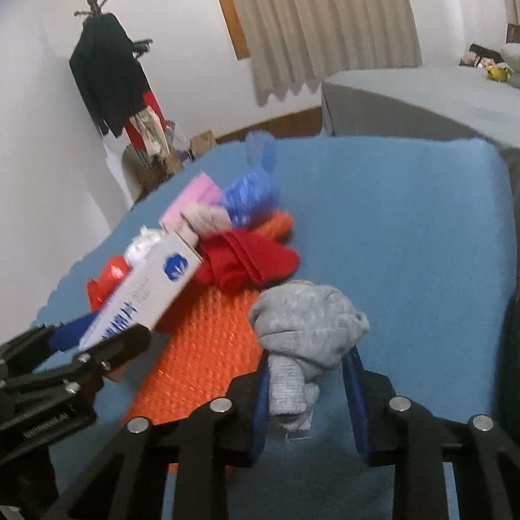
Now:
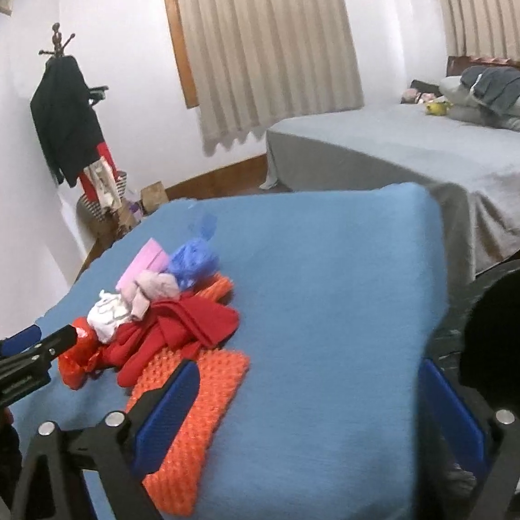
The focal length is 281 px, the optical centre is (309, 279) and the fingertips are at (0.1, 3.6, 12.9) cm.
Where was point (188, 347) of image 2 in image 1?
[239, 285]
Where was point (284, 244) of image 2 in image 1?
[350, 186]
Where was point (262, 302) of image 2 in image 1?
[324, 245]
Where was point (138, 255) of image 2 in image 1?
[186, 189]
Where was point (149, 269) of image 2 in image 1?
[198, 202]
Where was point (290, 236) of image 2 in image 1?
[357, 178]
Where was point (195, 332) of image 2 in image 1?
[250, 272]
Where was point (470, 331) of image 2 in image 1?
out of view
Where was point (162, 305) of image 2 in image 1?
[212, 239]
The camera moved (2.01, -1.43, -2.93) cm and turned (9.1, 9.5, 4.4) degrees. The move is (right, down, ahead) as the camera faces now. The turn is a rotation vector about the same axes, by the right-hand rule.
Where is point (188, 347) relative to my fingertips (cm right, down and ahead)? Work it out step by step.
Match in image 1: (239, 285)
Lens distortion: too large to triangulate
Depth ≈ 22.3 cm
Right of the camera ≈ -10.5 cm
Down from the camera ≈ 5.8 cm
Offset = (right, down, depth) - fingertips = (-10.5, 5.8, 22.3) - (0.1, 3.6, 12.9) = (-10.6, 2.2, 9.4) cm
Between the fingers? no
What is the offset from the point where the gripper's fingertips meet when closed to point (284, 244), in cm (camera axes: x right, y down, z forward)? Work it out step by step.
Match in image 1: (350, 186)
Lens distortion: too large to triangulate
Depth ≈ 36.1 cm
Right of the camera = (x - centre x) · depth / focal length = (284 - 309) · 36.1 / 281 = -3.2 cm
Down from the camera = (y - centre y) · depth / focal length = (244 - 279) · 36.1 / 281 = -4.5 cm
Offset = (right, down, depth) - fingertips = (-3.2, -4.5, 36.1) - (0.1, 3.6, 12.9) = (-3.3, -8.1, 23.2) cm
Between the fingers? no
